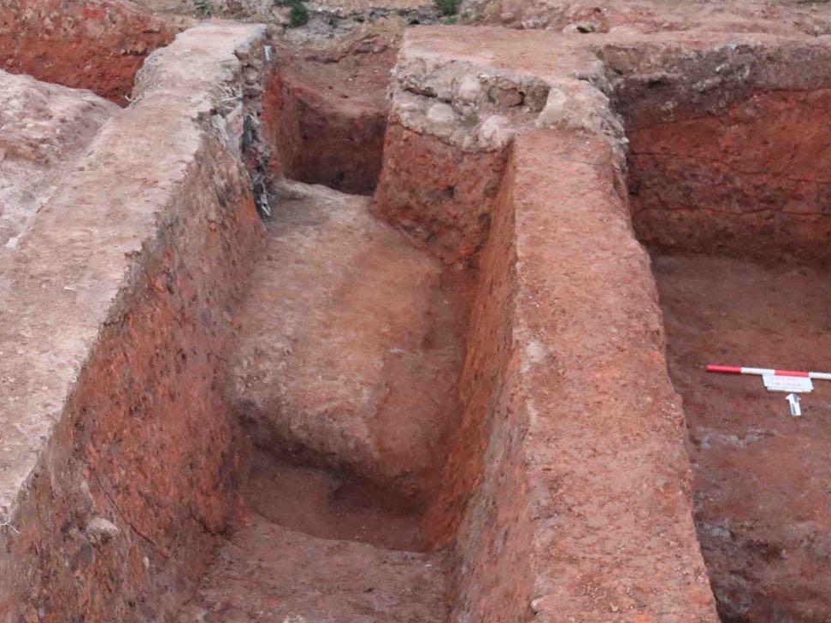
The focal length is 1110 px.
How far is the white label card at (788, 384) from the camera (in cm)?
443.4
